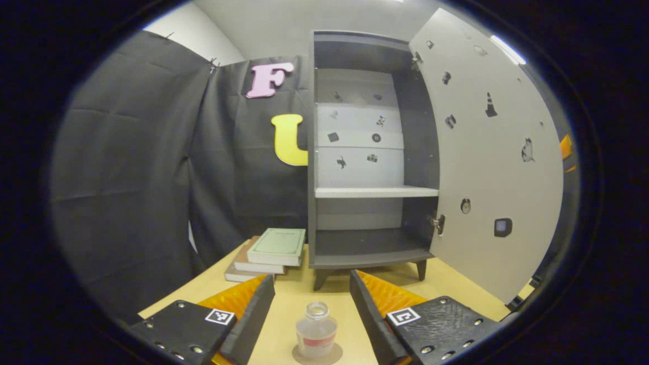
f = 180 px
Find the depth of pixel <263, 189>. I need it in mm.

Depth: 942 millimetres.

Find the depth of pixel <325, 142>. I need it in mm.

Depth: 760 millimetres.

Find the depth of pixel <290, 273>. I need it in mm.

Depth: 598 millimetres.

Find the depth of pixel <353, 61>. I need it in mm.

Depth: 650 millimetres.

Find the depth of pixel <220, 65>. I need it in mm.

Depth: 973 millimetres.

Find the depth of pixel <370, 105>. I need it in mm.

Depth: 761 millimetres.

